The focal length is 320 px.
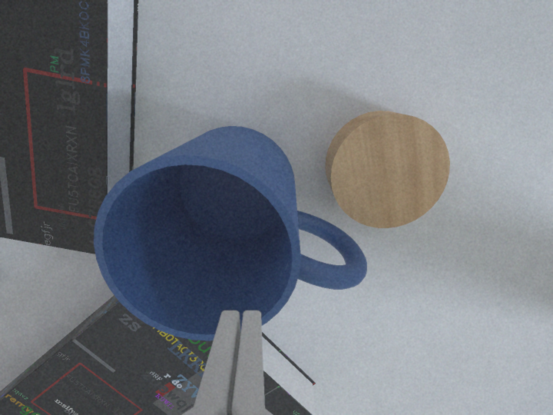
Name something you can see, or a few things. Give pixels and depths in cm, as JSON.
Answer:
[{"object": "book", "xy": [137, 373], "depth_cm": 20.8}, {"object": "mug", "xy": [213, 235], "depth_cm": 20.1}, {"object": "cylinder", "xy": [387, 168], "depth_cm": 16.2}]

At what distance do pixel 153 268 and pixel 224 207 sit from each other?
2.54 inches

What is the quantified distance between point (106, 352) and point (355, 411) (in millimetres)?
194

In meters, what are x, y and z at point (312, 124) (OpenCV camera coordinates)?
(0.021, -0.047, 0.182)

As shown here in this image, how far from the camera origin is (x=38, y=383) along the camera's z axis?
8.45 inches

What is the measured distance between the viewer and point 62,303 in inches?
9.07

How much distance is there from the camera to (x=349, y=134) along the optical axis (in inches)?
6.19

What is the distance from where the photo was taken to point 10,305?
0.762ft

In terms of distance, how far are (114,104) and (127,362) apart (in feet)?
0.520

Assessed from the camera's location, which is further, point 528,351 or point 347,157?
point 528,351

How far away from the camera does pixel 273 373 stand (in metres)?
0.215

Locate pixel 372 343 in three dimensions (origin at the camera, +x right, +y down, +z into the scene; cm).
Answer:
(7.0, 9.9, 23.3)

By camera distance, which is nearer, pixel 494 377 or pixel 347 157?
pixel 347 157

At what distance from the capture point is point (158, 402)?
0.217 metres

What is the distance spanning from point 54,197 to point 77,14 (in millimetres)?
89

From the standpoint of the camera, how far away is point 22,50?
145 mm

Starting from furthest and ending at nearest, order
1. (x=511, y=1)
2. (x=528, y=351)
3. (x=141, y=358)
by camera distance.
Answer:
(x=528, y=351), (x=141, y=358), (x=511, y=1)

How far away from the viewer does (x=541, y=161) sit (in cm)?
18.5
